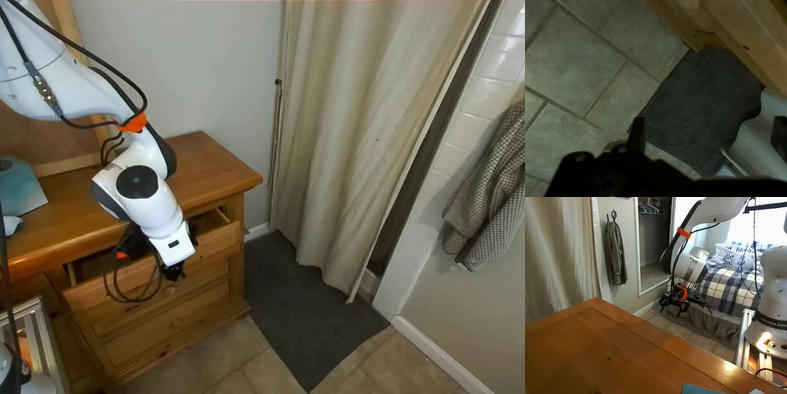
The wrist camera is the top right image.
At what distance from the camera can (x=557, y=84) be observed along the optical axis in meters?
0.924

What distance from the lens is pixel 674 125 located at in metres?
1.164

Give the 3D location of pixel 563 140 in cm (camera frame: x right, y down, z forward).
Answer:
(-38.2, 17.5, 100.6)

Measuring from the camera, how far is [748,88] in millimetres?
1218

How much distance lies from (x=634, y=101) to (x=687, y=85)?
264 mm

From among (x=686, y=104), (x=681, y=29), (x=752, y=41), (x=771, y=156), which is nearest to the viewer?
(x=752, y=41)

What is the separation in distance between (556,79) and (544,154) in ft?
1.063

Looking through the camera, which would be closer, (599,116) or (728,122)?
(599,116)

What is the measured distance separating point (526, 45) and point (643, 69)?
1.441 ft

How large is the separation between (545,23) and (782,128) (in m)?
0.884

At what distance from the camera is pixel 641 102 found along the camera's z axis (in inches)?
41.99

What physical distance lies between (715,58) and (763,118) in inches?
15.28

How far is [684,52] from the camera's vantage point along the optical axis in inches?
41.28

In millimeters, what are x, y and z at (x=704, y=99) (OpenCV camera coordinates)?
(245, 6, 1170)

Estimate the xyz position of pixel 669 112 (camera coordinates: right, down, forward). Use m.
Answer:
(0.066, 0.069, 1.134)

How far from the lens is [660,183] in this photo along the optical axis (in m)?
0.085

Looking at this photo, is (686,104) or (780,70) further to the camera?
(686,104)

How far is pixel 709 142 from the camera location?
4.168 ft

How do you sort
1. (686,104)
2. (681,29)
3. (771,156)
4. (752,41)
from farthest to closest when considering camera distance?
(686,104)
(771,156)
(681,29)
(752,41)

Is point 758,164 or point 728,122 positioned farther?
point 728,122

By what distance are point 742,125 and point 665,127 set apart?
0.426 meters

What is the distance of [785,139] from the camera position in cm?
14.2

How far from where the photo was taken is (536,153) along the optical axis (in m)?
0.987
